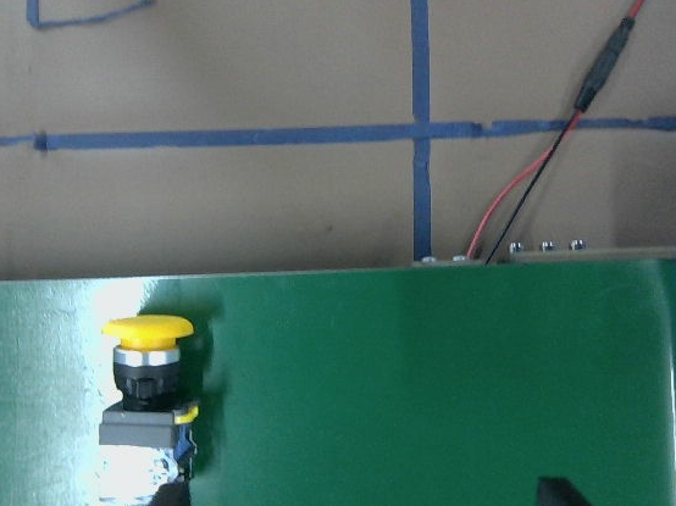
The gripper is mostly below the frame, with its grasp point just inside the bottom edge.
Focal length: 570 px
Prompt: Is the yellow button beyond where the jaws end up after a 18 centimeters advance along their pointing direction?
Response: No.

Prompt: From the jaws, how far left or right is the yellow button in cm? Count left as positive.
Response: +9

